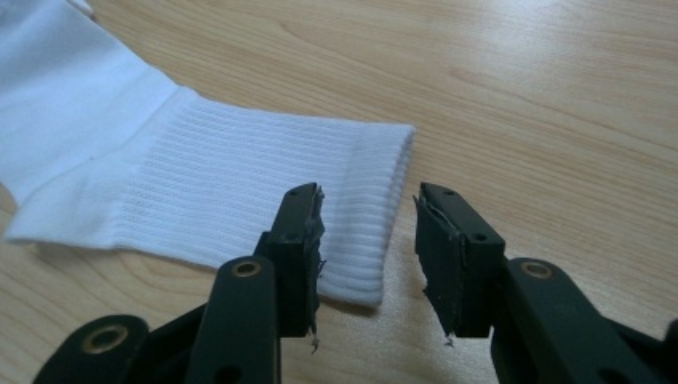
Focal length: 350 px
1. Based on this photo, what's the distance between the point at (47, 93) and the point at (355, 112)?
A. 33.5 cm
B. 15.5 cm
B. 15.5 cm
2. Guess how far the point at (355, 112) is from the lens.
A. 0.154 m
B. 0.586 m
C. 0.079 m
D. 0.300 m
A. 0.154 m
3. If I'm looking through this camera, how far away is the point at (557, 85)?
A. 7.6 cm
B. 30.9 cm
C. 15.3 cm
C. 15.3 cm
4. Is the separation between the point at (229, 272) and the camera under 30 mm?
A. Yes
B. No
B. No
